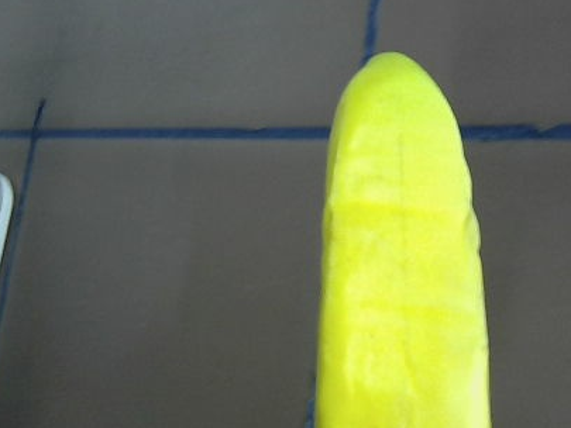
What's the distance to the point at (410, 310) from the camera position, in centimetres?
11.6 cm
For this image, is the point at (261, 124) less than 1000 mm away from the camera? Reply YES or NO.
YES
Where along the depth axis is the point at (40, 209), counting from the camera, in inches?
26.9 in
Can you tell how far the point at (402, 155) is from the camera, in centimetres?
13.0 cm
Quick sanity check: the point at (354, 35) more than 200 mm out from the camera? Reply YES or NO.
YES
